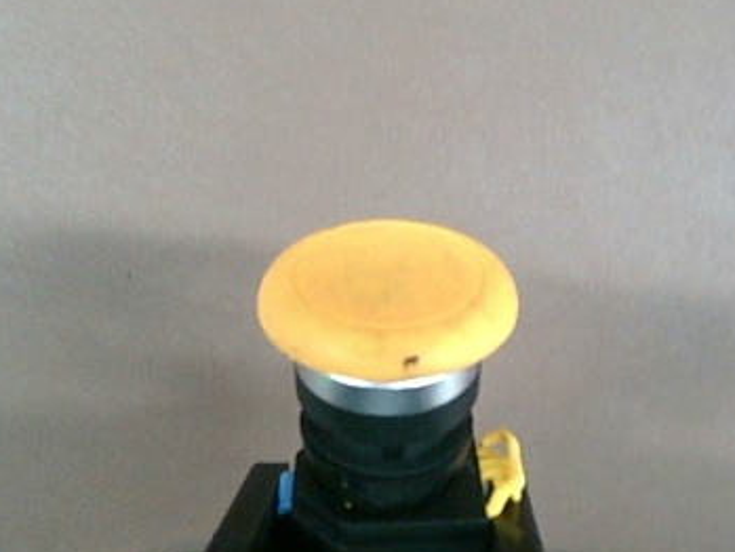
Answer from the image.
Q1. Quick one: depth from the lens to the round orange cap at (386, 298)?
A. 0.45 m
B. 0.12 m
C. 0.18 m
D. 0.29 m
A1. B

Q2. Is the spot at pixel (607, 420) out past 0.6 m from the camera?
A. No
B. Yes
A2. A

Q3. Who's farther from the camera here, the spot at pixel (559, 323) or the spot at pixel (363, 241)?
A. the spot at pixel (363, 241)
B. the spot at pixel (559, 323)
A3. B

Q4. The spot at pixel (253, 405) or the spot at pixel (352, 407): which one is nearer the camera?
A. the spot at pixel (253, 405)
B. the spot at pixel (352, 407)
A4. B

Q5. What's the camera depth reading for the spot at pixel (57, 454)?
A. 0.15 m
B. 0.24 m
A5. B

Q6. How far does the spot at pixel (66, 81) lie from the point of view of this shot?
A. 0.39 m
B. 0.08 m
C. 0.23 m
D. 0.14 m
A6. C

